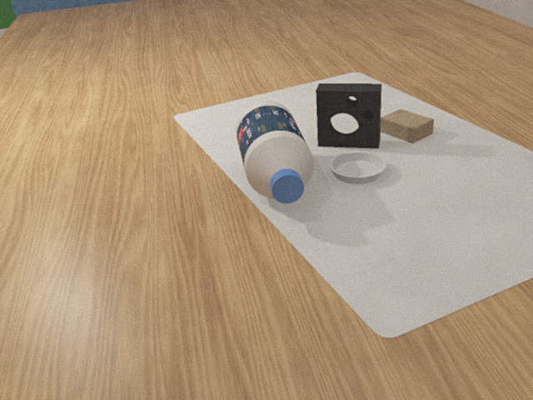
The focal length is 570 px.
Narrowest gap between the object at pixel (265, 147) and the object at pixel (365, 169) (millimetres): 27
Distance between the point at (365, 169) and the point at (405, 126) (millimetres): 90
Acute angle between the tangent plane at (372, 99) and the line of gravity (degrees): 0
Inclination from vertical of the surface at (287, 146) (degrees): 50
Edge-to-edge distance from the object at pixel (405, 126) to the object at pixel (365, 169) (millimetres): 63
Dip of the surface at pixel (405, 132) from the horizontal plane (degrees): 90
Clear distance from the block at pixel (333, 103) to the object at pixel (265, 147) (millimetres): 28
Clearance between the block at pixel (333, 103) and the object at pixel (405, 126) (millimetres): 17
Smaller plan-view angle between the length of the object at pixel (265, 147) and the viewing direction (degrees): 6
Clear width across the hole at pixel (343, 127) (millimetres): 35
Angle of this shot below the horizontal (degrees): 31
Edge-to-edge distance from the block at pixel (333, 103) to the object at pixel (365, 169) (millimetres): 28
